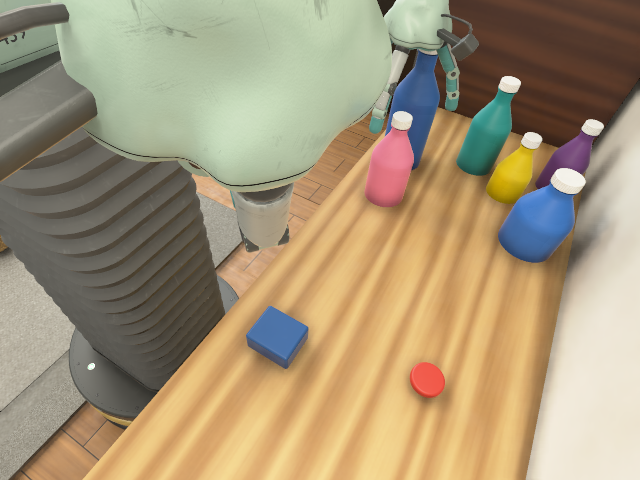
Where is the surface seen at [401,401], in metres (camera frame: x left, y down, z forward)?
(-0.111, 0.221, 0.534)

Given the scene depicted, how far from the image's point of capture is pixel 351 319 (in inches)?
24.10

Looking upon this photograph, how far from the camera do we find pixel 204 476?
46.3 cm

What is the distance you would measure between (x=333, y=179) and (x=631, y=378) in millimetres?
1908

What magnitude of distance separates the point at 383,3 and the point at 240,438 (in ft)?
7.877

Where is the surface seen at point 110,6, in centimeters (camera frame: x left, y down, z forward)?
(3.7, -4.1, 6.9)

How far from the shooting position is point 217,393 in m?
0.526

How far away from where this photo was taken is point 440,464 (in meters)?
0.487

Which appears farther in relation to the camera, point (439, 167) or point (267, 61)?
point (439, 167)

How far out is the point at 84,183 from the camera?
586 mm

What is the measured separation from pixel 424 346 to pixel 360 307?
11.3 cm

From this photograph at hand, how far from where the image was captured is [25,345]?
1443 millimetres

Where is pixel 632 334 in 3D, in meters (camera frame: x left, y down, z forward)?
(-0.324, 0.098, 0.405)

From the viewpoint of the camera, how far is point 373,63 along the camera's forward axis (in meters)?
0.098

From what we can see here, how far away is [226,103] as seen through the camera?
8.4 cm

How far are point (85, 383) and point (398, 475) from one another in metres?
1.047

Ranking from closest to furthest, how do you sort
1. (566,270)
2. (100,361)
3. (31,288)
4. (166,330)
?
(566,270), (166,330), (100,361), (31,288)

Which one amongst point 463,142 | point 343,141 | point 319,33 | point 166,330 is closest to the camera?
point 319,33

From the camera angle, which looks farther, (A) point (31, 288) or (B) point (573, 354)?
(A) point (31, 288)

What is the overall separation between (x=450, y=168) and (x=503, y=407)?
0.521m

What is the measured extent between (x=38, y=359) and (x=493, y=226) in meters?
1.572

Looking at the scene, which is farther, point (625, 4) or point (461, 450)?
point (625, 4)

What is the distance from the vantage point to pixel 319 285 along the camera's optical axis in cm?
65.0
